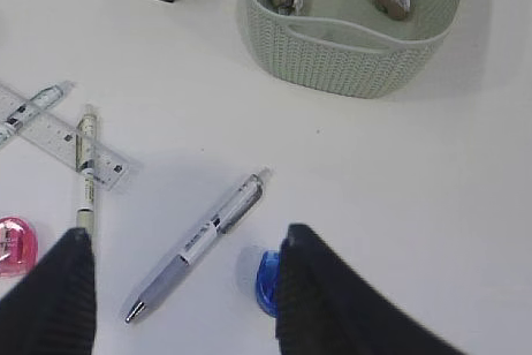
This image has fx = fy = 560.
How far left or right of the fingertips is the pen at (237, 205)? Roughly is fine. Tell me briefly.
Roughly 5 centimetres right.
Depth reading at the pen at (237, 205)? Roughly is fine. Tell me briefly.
Looks like 41 centimetres.
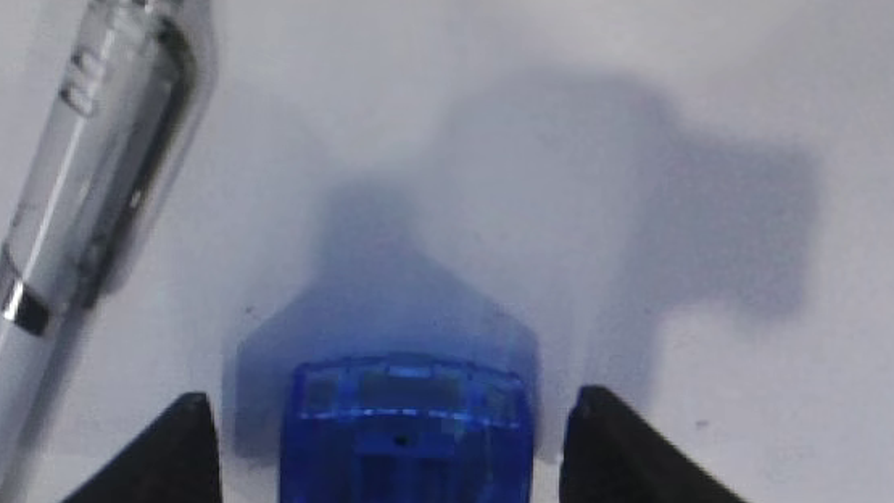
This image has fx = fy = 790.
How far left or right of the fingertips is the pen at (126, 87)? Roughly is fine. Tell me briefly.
Roughly 3 centimetres left.
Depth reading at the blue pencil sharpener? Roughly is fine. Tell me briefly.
Looks like 11 centimetres.
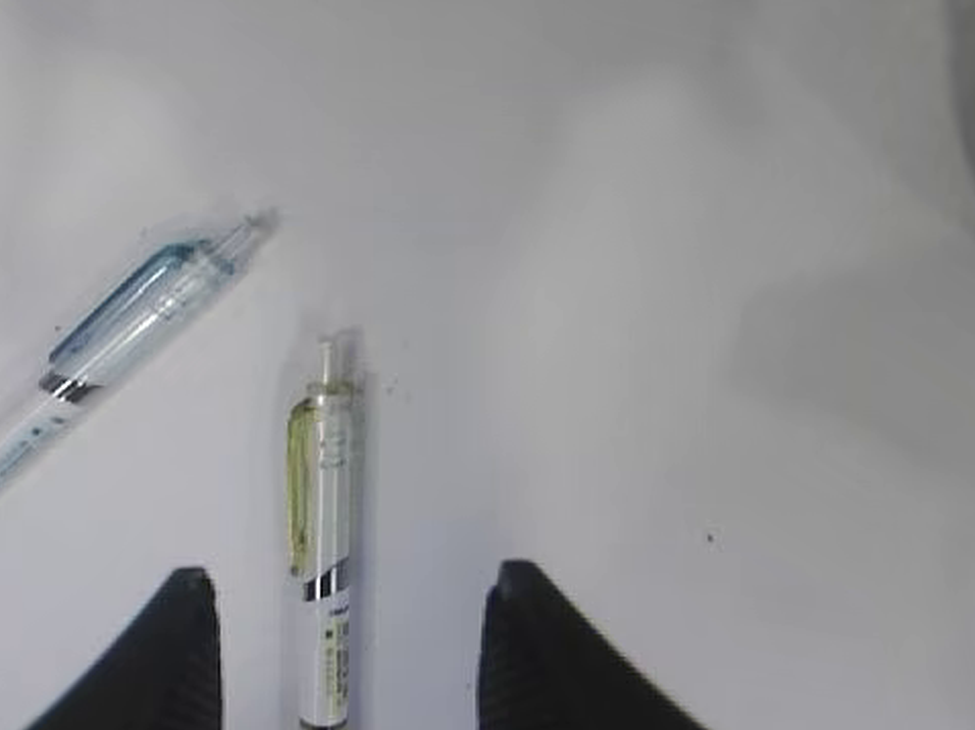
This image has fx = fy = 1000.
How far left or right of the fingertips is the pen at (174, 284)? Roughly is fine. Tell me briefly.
Roughly 4 centimetres left.
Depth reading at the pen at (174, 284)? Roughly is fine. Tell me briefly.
Looks like 23 centimetres.
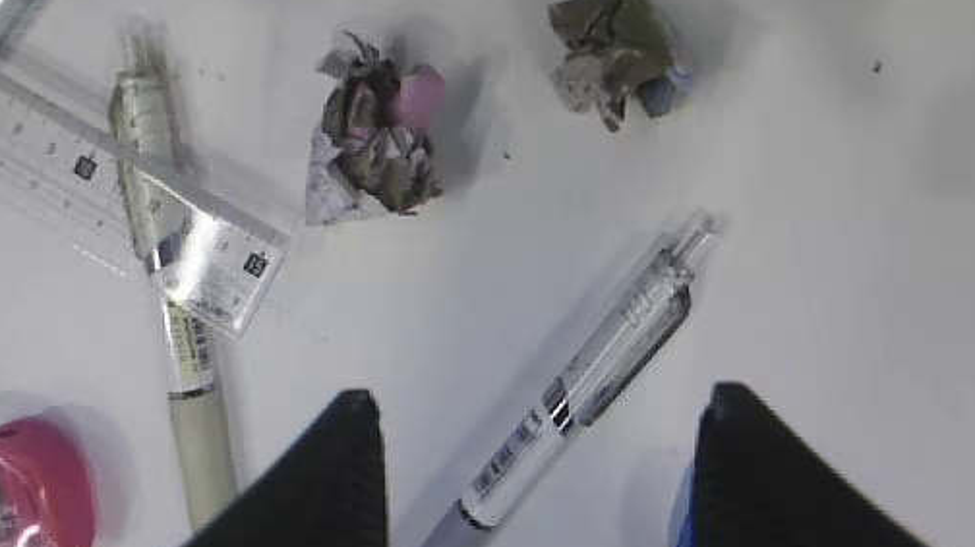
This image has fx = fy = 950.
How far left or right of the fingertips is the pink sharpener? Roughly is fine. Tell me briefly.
Roughly 13 centimetres left.
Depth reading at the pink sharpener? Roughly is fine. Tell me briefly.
Looks like 25 centimetres.
